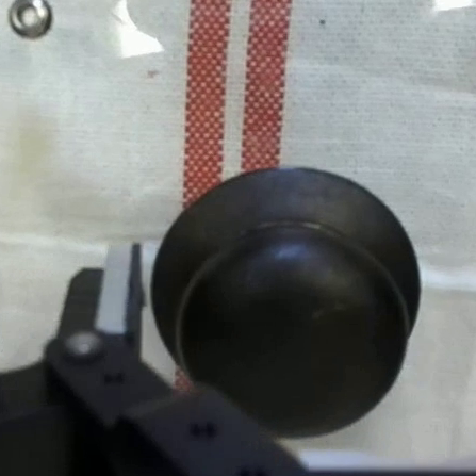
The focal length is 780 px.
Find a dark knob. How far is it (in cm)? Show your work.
Pixel: (283, 291)
Edge pixels: (177, 219), (401, 362)
Size in the image = sqrt((401 - 177)**2 + (362 - 219)**2) = 266 px
Actual size ~ 5.9 cm
Depth = focal length * actual size / size in the image = 780 * 5.9 / 266 = 17.3 cm
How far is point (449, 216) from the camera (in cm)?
19.9
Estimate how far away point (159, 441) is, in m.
0.091
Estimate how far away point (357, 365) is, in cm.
16.7
